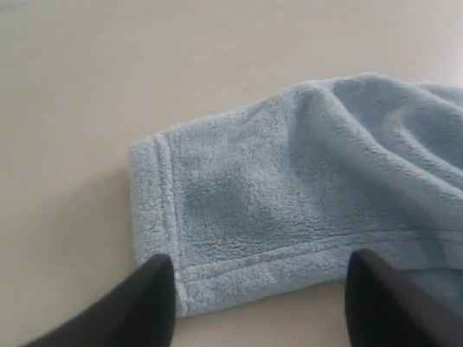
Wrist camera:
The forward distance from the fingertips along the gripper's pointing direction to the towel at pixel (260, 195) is 0.125 metres.
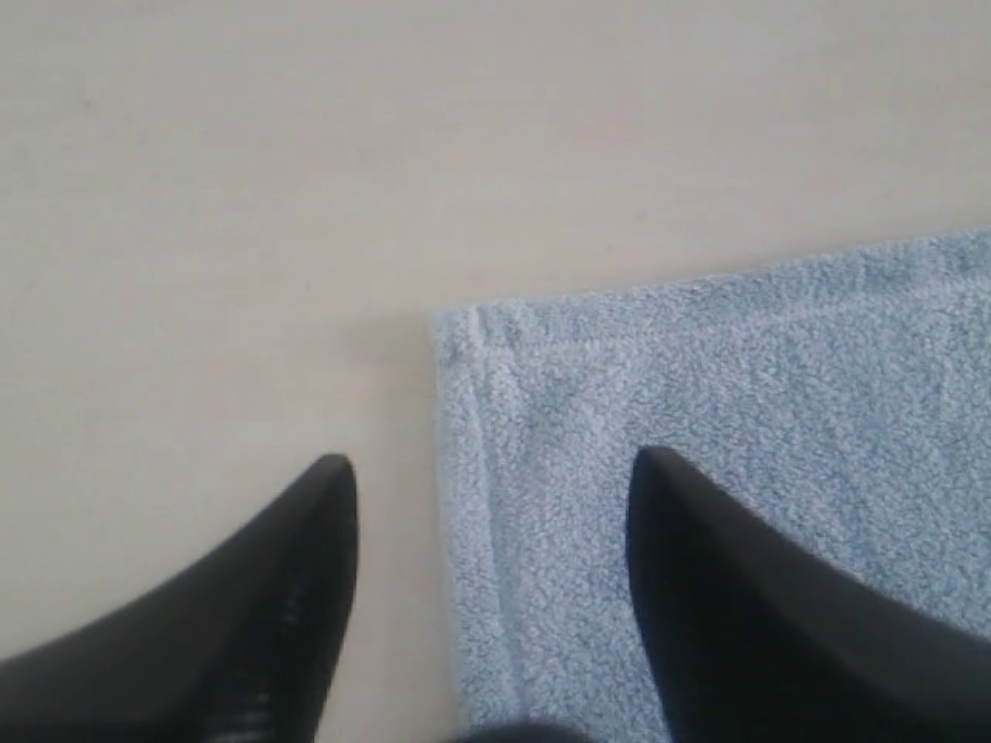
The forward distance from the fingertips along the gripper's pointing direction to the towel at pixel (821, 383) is 0.145 metres.
